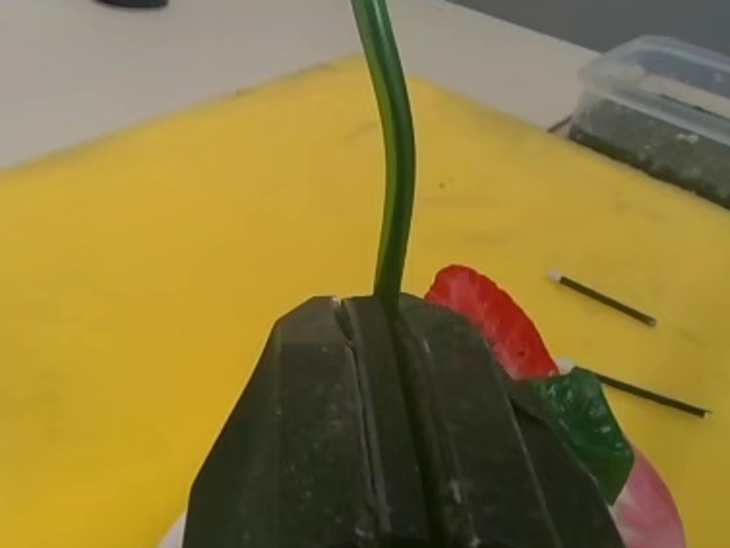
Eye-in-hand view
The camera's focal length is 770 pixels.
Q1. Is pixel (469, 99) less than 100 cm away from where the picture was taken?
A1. yes

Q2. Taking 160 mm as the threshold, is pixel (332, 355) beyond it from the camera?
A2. no

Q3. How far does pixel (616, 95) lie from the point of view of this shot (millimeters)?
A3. It's roughly 439 mm from the lens.

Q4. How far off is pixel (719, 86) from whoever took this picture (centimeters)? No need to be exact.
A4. Somewhere near 53 cm.

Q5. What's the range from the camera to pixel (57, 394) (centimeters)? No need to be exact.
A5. About 23 cm from the camera.

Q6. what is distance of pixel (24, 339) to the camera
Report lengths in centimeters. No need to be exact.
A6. Depth: 25 cm.

